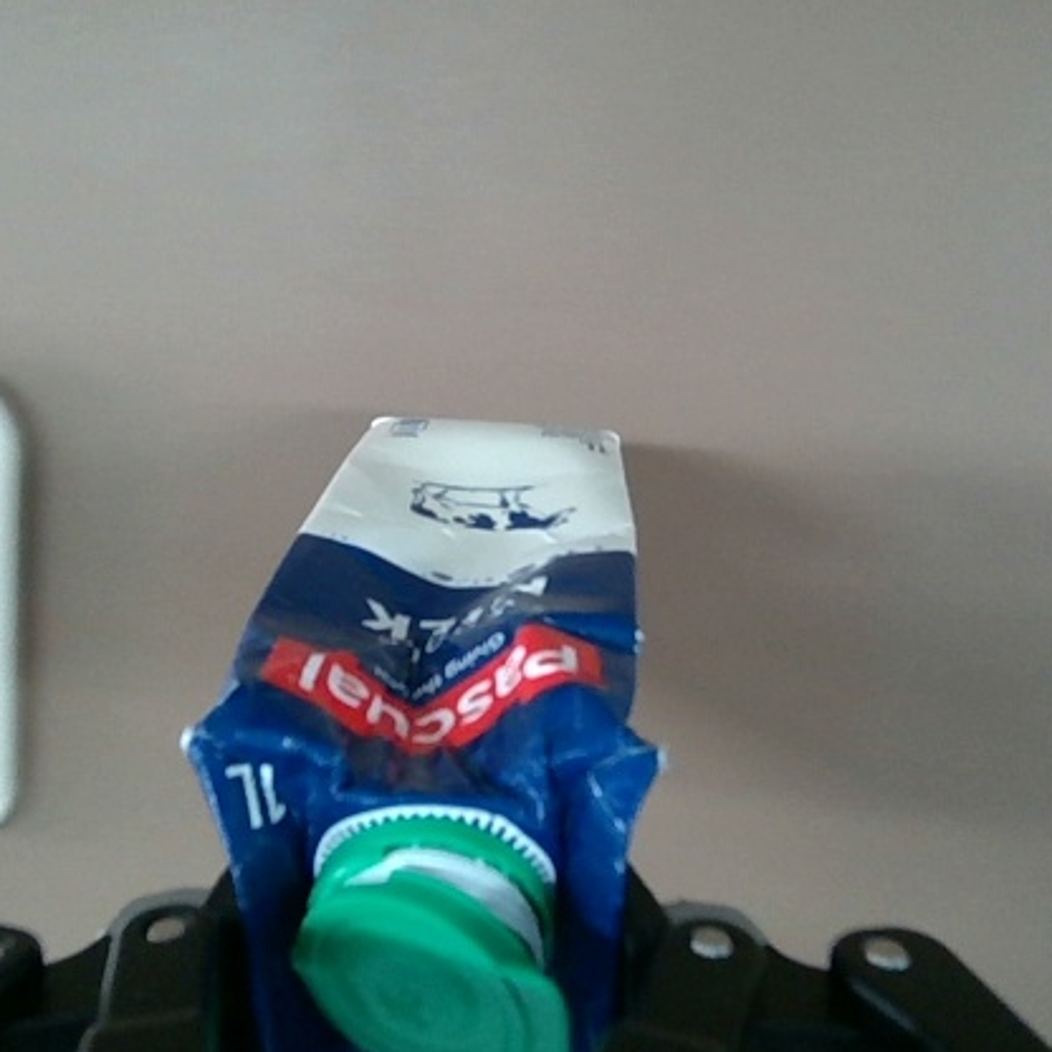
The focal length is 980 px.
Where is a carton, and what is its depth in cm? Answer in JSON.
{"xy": [443, 696], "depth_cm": 14.7}
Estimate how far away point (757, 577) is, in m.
0.367
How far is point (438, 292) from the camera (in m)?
0.362
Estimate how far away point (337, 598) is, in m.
0.173
